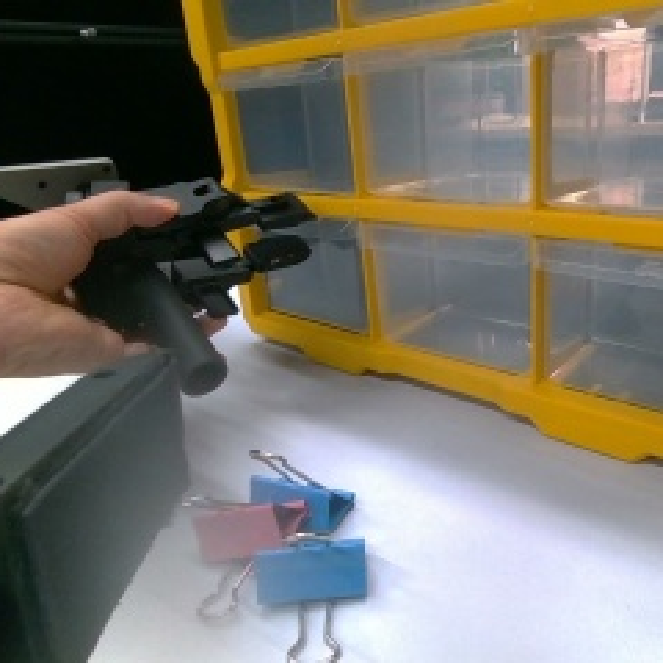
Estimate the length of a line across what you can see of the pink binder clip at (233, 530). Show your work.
Real size ≈ 4.1 cm
Endpoints: (197, 530), (294, 530)
Size in pixels = 294 - 197 = 97 px
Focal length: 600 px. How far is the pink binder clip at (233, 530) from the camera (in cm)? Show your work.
Depth = focal length · real size / size in pixels = 600 · 4.1 / 97 = 25.4 cm
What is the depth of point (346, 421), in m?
0.351
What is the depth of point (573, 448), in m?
0.307
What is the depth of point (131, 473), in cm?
7.6
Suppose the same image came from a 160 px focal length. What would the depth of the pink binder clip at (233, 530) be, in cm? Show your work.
Depth = focal length · real size / size in pixels = 160 · 4.1 / 97 = 6.8 cm
